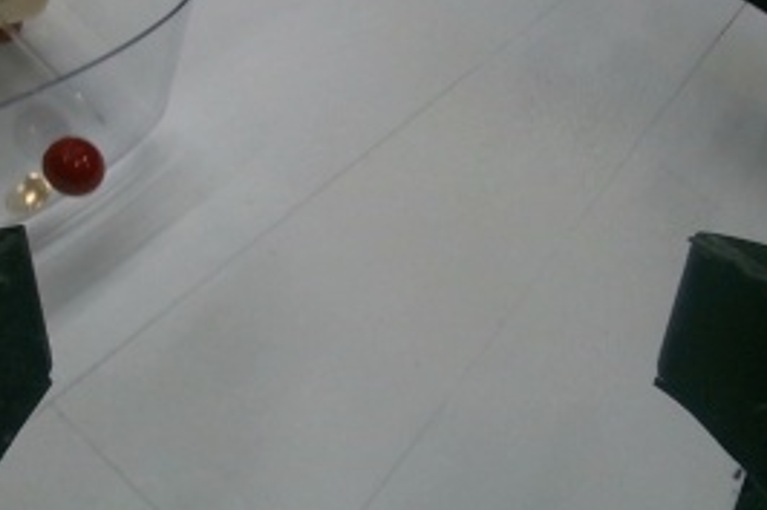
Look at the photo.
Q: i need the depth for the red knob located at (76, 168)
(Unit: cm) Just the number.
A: 17.8
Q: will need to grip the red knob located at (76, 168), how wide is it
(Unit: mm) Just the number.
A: 16
